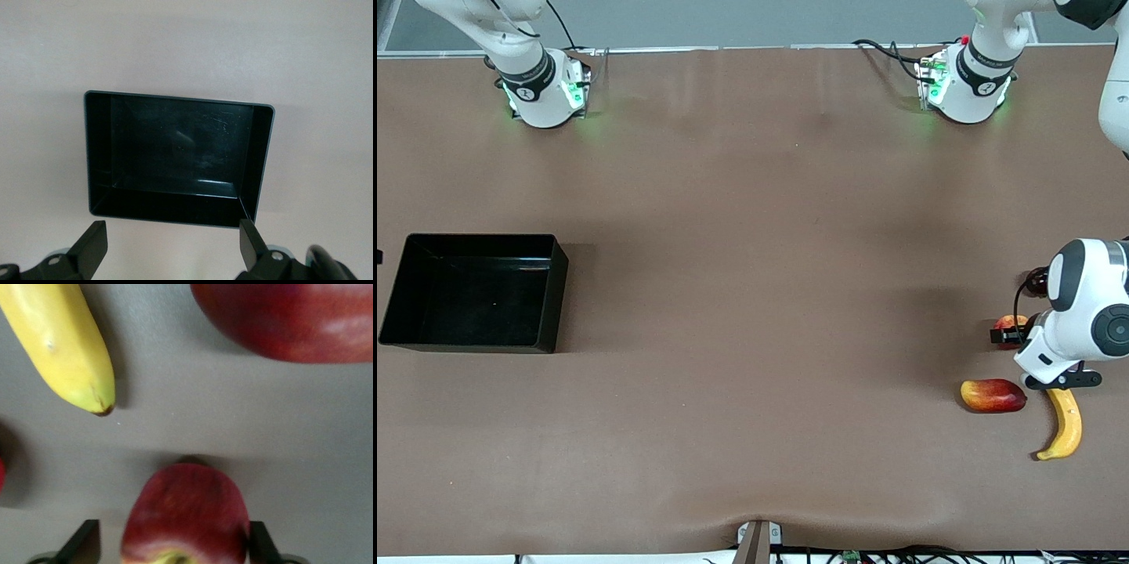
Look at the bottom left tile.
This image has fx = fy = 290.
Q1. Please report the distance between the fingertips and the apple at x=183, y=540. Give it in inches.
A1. Approx. 1.4 inches

